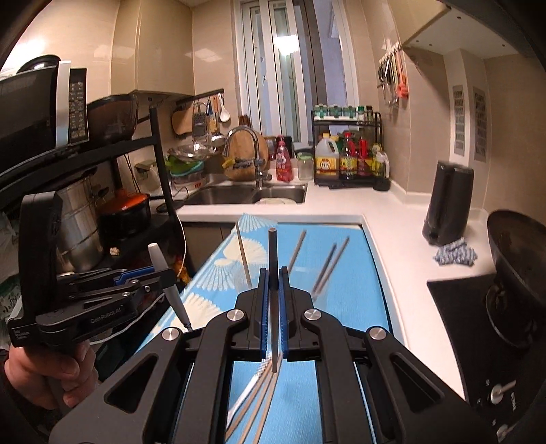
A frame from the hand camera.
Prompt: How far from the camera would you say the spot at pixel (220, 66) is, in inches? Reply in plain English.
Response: Looking through the camera, the spot at pixel (220, 66) is about 42.3 in away.

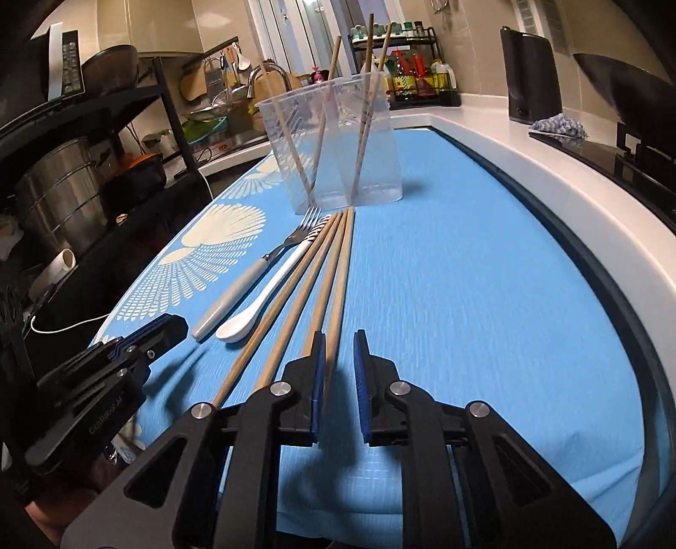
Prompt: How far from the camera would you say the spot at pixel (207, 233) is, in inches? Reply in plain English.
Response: Looking through the camera, the spot at pixel (207, 233) is about 13.6 in away.

